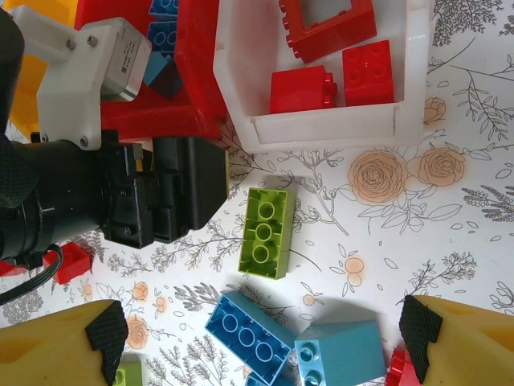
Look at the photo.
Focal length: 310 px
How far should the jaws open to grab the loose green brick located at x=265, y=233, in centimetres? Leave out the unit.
3.6
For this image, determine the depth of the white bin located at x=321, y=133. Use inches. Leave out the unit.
8.1
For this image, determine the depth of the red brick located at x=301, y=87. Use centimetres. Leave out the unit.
21.8
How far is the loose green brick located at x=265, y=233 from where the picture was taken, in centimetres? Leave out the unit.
23.6
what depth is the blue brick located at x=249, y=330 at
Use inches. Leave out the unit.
9.1
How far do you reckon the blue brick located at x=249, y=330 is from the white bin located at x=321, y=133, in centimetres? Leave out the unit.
15.1
